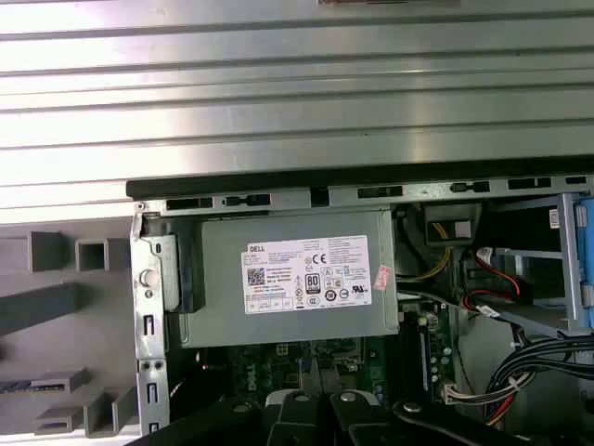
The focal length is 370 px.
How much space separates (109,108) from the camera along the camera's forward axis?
0.38m

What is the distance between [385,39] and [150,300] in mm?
352

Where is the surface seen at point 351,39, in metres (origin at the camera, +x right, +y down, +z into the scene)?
(0.058, -0.201, 0.390)

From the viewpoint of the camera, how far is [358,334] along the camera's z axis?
22.3 centimetres

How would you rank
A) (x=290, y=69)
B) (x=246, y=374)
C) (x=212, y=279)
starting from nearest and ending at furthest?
(x=212, y=279), (x=246, y=374), (x=290, y=69)

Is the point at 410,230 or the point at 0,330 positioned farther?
the point at 410,230

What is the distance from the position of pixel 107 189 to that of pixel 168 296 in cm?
22.5

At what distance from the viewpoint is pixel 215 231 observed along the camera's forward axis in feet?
0.73

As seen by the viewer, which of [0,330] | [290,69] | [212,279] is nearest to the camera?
[212,279]

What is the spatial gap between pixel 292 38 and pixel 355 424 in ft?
1.27

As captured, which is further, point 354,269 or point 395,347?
point 395,347

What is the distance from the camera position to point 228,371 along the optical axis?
302 mm

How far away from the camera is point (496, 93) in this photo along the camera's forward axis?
1.282ft

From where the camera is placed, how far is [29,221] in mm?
375

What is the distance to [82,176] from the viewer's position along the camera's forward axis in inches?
14.89

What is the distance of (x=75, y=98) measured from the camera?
38.1 cm

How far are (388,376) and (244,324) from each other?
8.08 inches

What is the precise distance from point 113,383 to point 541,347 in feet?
1.31

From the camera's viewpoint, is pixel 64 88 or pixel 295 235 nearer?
pixel 295 235

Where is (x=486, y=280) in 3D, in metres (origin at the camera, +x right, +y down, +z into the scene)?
(0.175, 0.048, 0.337)

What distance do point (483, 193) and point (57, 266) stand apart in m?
0.38

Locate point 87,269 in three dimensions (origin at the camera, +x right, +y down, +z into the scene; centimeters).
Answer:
(-19.6, 3.9, 34.1)

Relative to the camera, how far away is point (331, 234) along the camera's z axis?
0.22 m
